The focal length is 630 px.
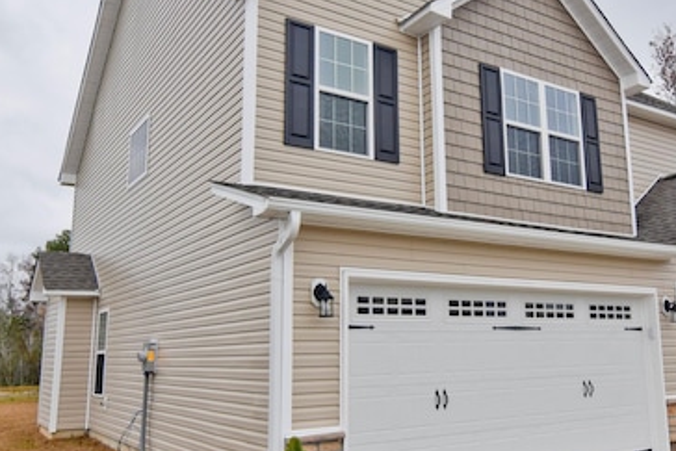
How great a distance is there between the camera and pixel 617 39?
9.20 metres

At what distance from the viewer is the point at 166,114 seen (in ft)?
32.4

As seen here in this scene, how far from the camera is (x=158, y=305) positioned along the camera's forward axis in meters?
9.49

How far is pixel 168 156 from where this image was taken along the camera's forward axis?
9.58m

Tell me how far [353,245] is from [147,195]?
5.11 m

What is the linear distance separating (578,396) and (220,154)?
550cm

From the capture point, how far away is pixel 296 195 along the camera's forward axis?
6.37m

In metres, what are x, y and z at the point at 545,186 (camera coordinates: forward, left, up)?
(8.31, -2.83, 0.54)

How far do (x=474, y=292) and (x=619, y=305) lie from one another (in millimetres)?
2780

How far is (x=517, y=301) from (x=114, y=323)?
7362 mm

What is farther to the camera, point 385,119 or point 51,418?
point 51,418

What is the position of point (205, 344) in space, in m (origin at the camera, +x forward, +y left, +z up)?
(7.71, 1.58, -1.43)

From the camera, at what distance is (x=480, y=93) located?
317 inches

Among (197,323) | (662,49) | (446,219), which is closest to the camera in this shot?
(446,219)

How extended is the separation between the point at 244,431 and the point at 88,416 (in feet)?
23.7

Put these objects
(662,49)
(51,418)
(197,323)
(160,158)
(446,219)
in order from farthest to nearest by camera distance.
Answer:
(662,49)
(51,418)
(160,158)
(197,323)
(446,219)

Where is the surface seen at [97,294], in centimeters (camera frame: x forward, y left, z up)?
(1270, 465, -133)

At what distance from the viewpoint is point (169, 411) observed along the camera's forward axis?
28.5ft

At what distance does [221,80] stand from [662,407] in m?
7.45

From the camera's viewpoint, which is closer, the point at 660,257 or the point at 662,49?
the point at 660,257

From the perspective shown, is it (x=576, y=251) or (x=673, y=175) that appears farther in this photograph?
(x=673, y=175)

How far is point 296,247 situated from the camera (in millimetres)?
6124

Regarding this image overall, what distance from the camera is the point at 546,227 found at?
26.8 ft
